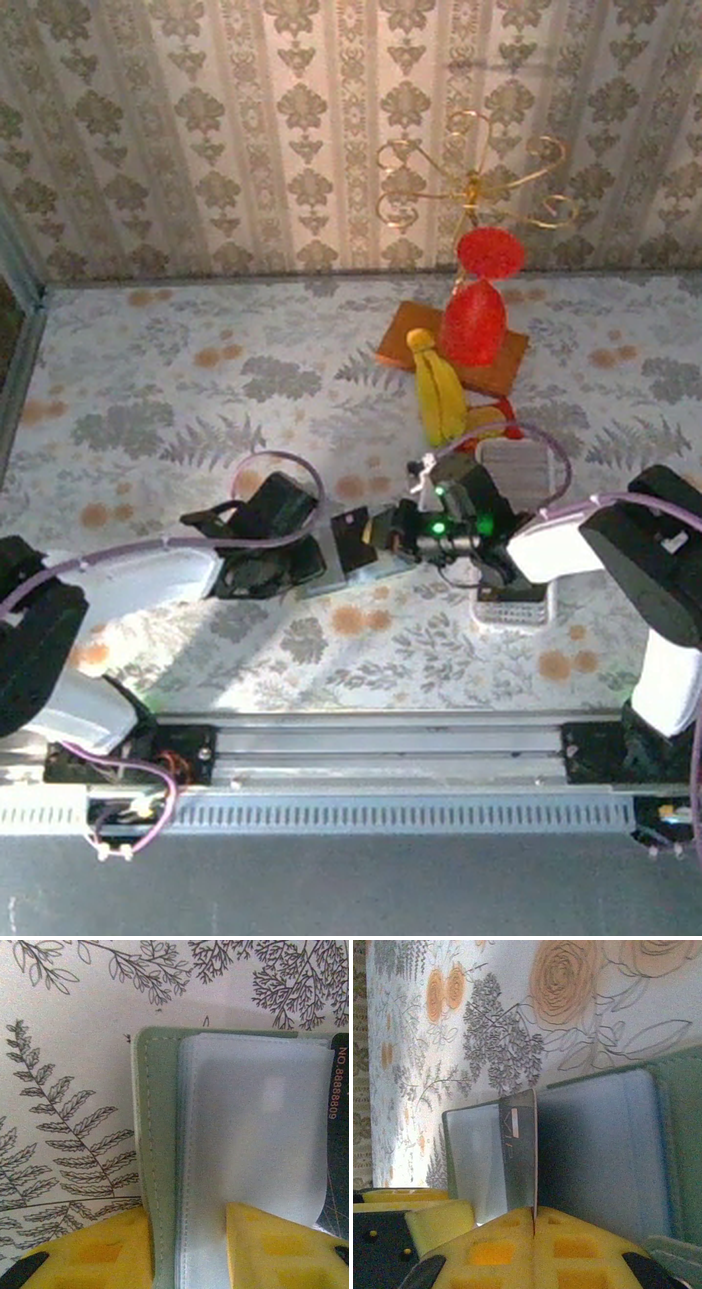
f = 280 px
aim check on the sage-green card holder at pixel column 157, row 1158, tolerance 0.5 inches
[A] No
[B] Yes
A
